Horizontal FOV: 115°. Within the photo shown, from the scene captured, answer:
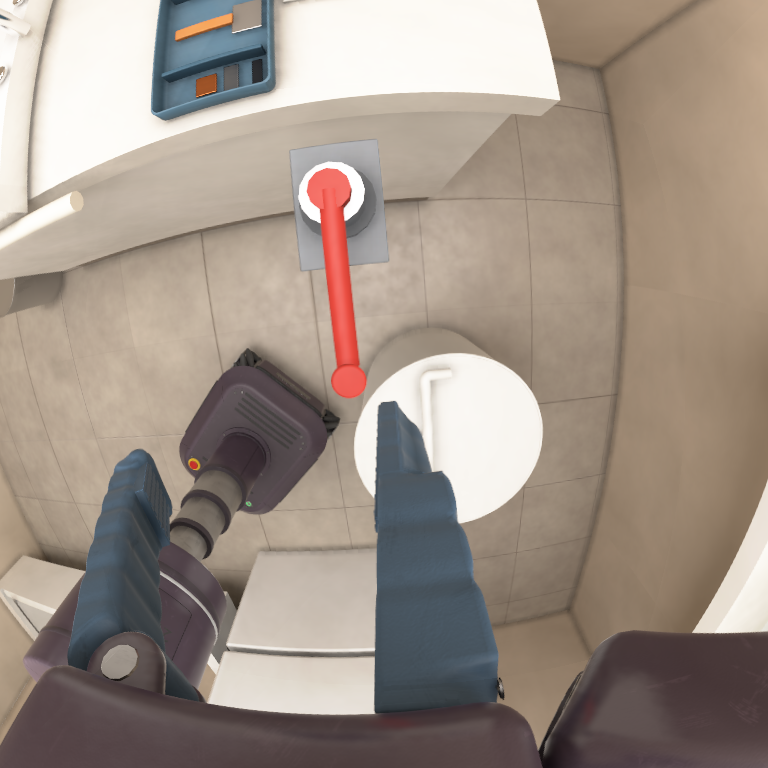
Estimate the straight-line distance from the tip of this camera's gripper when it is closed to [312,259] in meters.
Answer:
0.239

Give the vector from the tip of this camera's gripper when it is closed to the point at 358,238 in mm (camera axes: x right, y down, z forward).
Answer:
(-24, -169, 167)

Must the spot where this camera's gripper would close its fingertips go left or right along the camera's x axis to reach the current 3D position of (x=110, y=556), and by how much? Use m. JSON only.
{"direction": "left", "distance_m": 0.086}

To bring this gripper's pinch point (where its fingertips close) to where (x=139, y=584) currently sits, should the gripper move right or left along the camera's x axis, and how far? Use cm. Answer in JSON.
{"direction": "left", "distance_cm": 8.0}

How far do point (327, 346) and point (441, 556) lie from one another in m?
1.264

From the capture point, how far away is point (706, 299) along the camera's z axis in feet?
2.681

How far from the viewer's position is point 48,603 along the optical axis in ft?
3.908

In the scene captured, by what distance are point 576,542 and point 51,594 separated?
108.04 inches

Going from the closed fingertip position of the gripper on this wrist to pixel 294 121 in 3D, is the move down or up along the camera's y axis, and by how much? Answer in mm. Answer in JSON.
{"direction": "up", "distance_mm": 331}

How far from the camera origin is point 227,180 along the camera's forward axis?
59.4 centimetres

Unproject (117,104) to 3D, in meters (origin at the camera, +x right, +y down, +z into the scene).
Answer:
(-0.326, -0.341, 0.299)

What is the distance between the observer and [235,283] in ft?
4.064

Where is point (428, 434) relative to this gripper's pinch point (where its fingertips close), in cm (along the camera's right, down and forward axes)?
(10.5, 9.3, 69.9)

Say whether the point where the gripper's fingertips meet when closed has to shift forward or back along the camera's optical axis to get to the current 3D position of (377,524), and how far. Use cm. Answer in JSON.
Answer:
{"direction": "back", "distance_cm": 9.0}

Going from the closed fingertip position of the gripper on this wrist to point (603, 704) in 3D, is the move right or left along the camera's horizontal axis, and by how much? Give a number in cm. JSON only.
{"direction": "right", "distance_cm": 3.7}

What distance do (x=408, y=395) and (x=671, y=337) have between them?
0.914 metres

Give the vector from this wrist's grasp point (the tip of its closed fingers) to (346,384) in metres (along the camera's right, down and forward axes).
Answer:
(-0.030, -0.025, 0.127)

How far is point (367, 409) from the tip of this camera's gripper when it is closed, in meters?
0.707

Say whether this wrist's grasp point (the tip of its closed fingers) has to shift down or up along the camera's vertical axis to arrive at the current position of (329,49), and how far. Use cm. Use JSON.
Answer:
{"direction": "up", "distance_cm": 38.4}

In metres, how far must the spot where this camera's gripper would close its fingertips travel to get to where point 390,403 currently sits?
0.020
